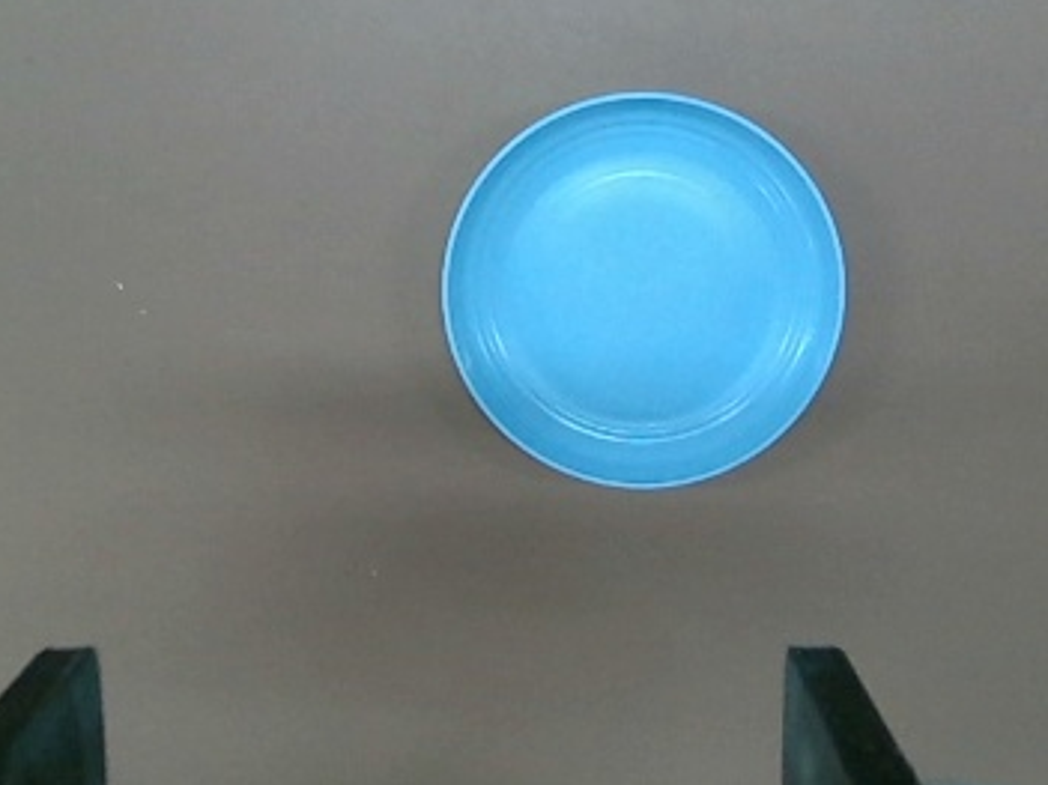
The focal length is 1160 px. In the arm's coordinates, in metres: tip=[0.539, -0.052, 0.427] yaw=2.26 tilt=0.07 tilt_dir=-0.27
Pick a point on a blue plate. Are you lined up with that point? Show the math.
Blue plate: pixel (646, 291)
Where the gripper would land: (550, 250)
Gap right in the picture ≈ 0.049 m
Gap up in the picture ≈ -0.021 m
Picture right, in the arm's axes = (cos(yaw), sin(yaw)) = (cos(2.26), sin(2.26)) = (-0.636, 0.772)
Picture up, in the arm's axes = (-sin(yaw), cos(yaw)) = (-0.772, -0.636)
Move = gap right × picture right + gap up × picture up = 0.049 × (-0.636, 0.772) + (-0.021) × (-0.772, -0.636) = (-0.015, 0.051) m
New position = tip + move = (0.539, -0.052) + (-0.015, 0.051) = (0.524, -0.001) m
Length of the move = √((-0.015)² + 0.051²) = 0.053 m
Lined up (within 0.02 m)? 0.053 ≥ 0.02, so no
